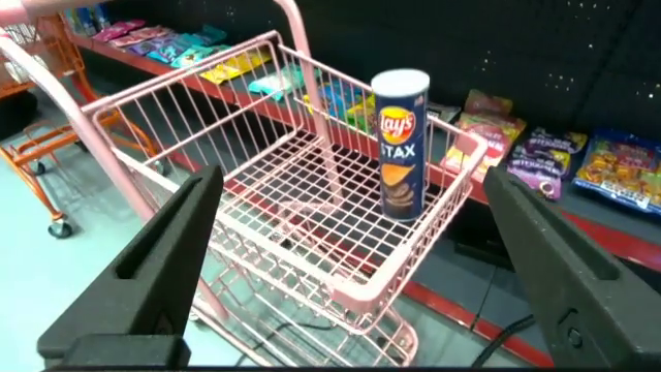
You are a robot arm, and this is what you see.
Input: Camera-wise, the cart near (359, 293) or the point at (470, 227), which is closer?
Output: I'd say the cart near (359, 293).
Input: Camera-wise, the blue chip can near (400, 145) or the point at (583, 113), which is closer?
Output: I'd say the blue chip can near (400, 145).
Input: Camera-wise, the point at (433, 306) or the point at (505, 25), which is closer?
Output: I'd say the point at (505, 25).
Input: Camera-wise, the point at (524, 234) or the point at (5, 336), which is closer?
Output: I'd say the point at (524, 234).
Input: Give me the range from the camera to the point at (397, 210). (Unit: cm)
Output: 48.7 centimetres, roughly.
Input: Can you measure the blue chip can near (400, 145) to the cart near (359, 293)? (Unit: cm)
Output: My estimate is 20.1 centimetres.
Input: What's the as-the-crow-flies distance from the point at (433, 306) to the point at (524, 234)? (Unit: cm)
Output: It's about 94.2 centimetres.
